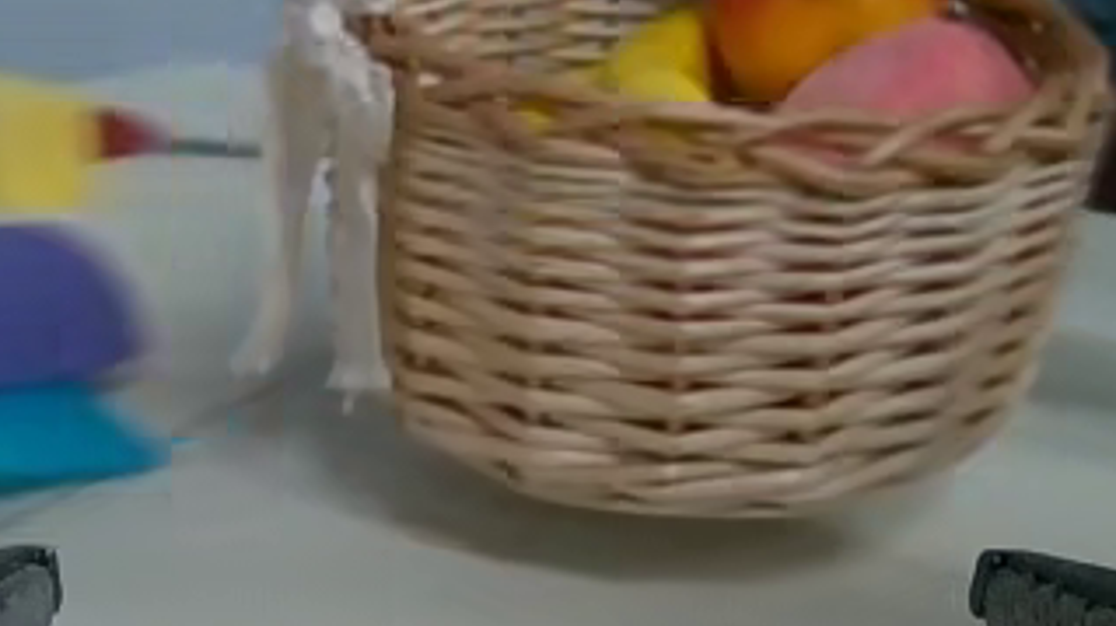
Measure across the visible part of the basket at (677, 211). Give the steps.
True span ≈ 16.1 cm
Edges: (379, 211), (1079, 211)
Span in pixels = 1079 - 379 = 700 px
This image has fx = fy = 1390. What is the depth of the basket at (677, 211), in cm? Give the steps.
Depth = focal length · true span / span in pixels = 1390 · 16.1 / 700 = 32.0 cm
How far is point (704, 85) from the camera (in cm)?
37.8
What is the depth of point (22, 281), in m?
0.397
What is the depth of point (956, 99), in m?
0.322
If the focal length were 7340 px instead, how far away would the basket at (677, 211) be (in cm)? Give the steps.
Depth = focal length · true span / span in pixels = 7340 · 16.1 / 700 = 168.8 cm
